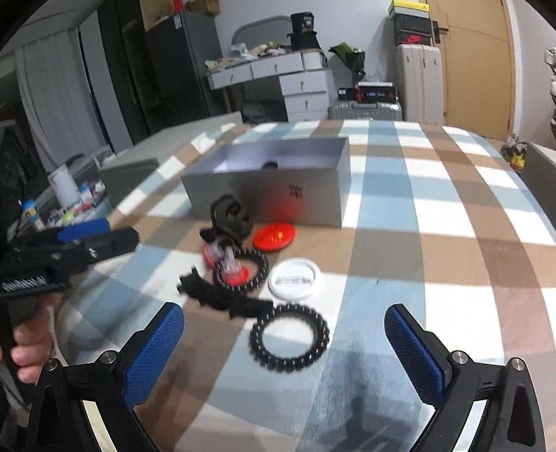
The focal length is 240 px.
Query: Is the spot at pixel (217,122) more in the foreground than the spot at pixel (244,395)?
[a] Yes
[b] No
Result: [b]
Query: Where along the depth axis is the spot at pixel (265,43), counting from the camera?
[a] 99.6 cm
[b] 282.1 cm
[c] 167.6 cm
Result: [c]
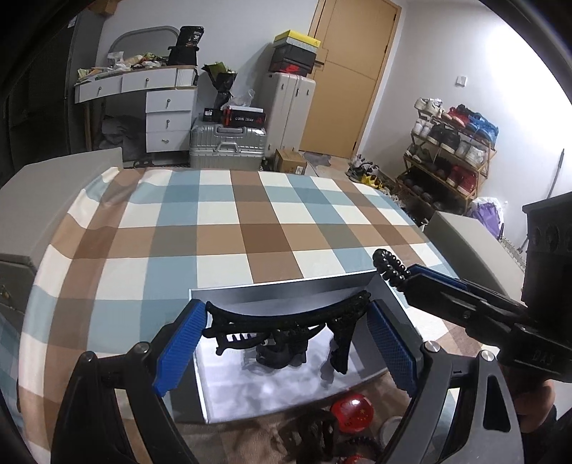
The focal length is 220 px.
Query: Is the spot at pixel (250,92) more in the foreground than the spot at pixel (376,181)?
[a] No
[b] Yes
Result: [b]
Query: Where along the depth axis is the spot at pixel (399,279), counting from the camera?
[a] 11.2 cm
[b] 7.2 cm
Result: [a]
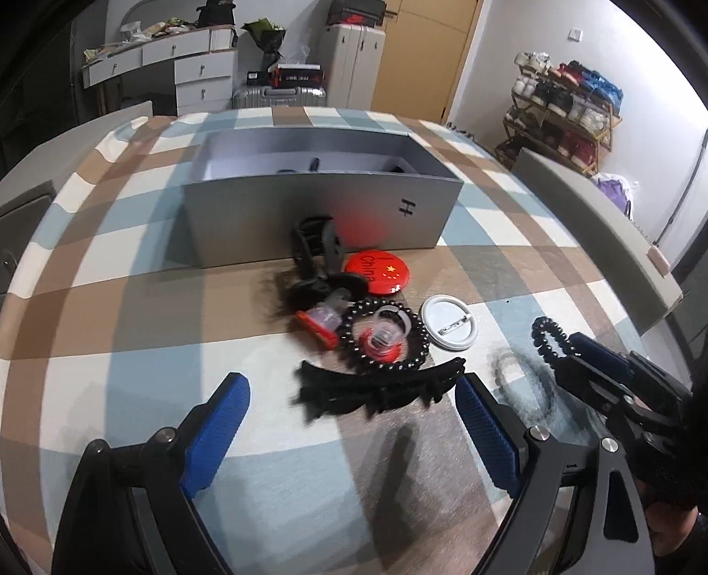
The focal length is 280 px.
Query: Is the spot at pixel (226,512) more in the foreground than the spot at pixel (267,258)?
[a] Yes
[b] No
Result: [a]
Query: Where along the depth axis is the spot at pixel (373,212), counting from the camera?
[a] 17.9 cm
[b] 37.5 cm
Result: [a]
